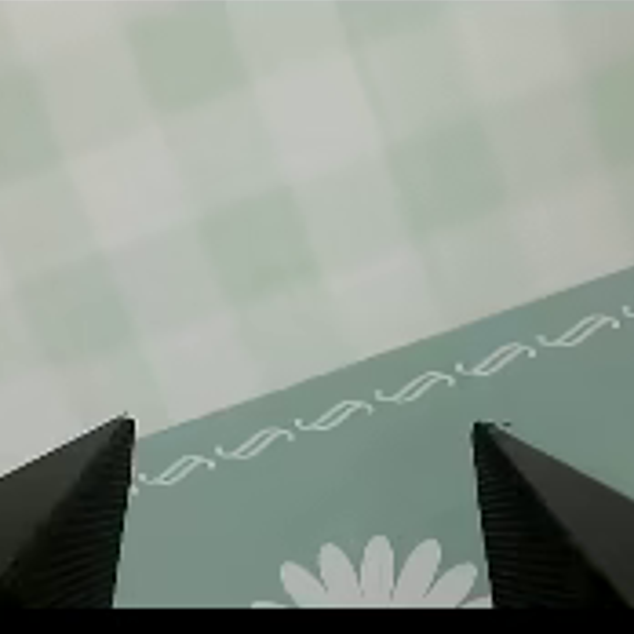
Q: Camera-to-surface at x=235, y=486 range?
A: 36.3 cm
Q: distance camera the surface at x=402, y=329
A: 35.1 cm
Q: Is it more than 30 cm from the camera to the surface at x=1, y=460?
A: yep
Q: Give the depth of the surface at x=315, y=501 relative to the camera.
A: 36.4 cm
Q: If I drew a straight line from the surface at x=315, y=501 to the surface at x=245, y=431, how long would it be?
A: 4.1 cm
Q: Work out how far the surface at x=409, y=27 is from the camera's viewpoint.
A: 33.0 cm
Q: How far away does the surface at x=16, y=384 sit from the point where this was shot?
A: 35.5 cm
